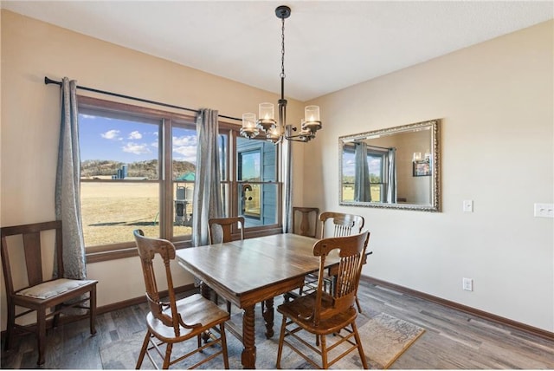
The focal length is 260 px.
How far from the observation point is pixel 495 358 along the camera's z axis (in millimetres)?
2031

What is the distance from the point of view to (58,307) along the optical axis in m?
2.33

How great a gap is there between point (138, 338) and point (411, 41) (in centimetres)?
384

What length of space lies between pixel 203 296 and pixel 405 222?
2531mm

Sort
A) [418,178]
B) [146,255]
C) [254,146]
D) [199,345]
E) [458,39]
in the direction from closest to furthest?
[146,255] → [199,345] → [458,39] → [418,178] → [254,146]

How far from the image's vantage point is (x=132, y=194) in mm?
2986

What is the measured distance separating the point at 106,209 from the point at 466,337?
3.73 m

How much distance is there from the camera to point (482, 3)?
2135 mm

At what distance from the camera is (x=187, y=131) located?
339cm

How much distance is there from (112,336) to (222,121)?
2634 mm

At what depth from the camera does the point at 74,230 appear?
2426 millimetres

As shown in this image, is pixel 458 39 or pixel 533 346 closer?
pixel 533 346

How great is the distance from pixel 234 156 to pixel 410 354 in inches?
117

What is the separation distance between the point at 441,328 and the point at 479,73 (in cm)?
259

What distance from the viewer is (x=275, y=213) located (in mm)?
4402

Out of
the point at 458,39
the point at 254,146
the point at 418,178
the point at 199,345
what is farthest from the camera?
the point at 254,146

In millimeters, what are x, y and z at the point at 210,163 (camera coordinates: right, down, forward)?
(-832, -277, 3268)

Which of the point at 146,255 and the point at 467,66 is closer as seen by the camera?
the point at 146,255

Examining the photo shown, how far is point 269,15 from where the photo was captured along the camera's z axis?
2.29m

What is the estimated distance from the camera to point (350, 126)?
3.92 meters

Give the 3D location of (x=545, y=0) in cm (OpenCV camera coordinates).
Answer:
(218, -150, 211)

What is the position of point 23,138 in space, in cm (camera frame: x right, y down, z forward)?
(-225, -42, 231)

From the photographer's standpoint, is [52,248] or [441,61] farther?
[441,61]
